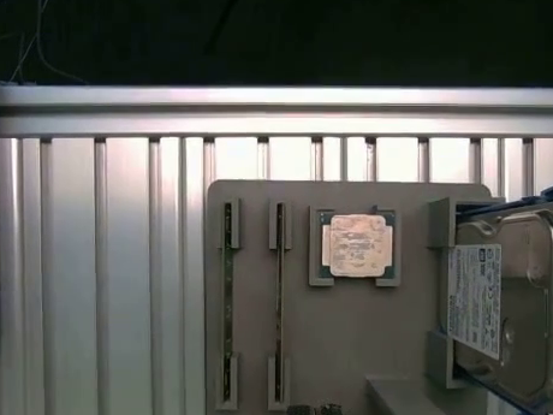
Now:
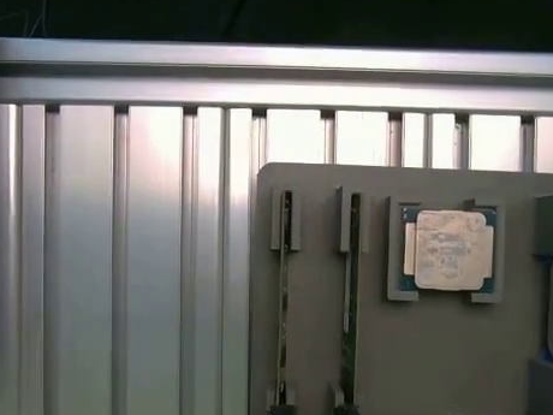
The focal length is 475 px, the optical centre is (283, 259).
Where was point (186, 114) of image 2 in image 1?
[152, 143]
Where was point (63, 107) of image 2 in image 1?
[54, 139]
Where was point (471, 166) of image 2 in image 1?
[379, 178]
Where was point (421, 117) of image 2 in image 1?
[338, 140]
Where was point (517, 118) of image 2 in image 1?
[415, 139]
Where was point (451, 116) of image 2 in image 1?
[362, 138]
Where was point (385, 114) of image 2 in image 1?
[308, 138]
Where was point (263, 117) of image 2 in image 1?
[213, 143]
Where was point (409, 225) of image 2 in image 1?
[325, 227]
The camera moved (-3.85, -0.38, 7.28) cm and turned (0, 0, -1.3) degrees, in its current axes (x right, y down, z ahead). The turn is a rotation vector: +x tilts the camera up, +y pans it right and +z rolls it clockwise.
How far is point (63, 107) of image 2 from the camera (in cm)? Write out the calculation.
In image 1: (54, 139)
Lens distortion: small
Without the rotation = (54, 139) rotated by (0, 0, 1.3) degrees = (57, 134)
Disparity in y = 134 - 107 = 27 px
Pixels from centre = 134 - 259 = -125 px
Depth = (focal length * move down - pixels from centre * move ahead) / disparity = (475 * (-0.38) - (-125) * 7.28) / 27 = (-180.5 - (-910)) / 27 = 729.5 / 27 = 27.0 cm
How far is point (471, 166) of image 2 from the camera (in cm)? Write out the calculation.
In image 1: (379, 178)
Lens distortion: small
Without the rotation = (379, 178) rotated by (0, 0, 1.3) degrees = (381, 180)
Disparity in x = 381 - 471 = -90 px
Pixels from centre = 381 - 283 = 98 px
Depth = (focal length * move right - pixels from centre * move ahead) / disparity = (475 * (-3.85) - 98 * 7.28) / (-90) = (-1828.75 - 713.44) / (-90) = -2542.19 / (-90) = 28.2 cm
